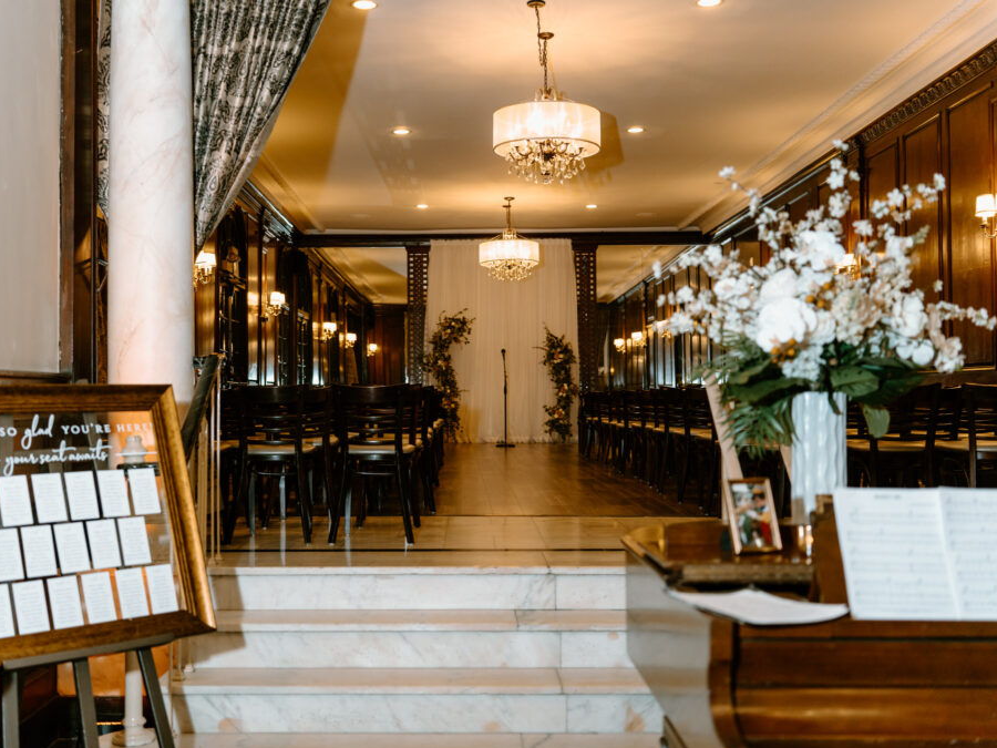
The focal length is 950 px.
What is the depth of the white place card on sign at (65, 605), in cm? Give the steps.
Endpoints: (61, 576), (69, 627)
Actual span ≈ 12.2 cm
Span in the image = √((69 − 61)² + (627 − 576)²) = 52 px
Distance = focal length × actual span ÷ span in the image = 950 × 12.2 ÷ 52 = 222.9 cm
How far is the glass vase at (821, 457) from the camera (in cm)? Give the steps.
Endpoints: (806, 391), (806, 521)
Actual span ≈ 33.4 cm
Span in the image = 521 − 391 = 130 px
Distance = focal length × actual span ÷ span in the image = 950 × 33.4 ÷ 130 = 244.1 cm
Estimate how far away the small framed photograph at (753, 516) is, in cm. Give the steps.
Endpoints: (748, 478), (758, 552)
Actual span ≈ 18.3 cm
Span in the image = √((758 − 748)² + (552 − 478)²) = 75 px
Distance = focal length × actual span ÷ span in the image = 950 × 18.3 ÷ 75 = 231.8 cm
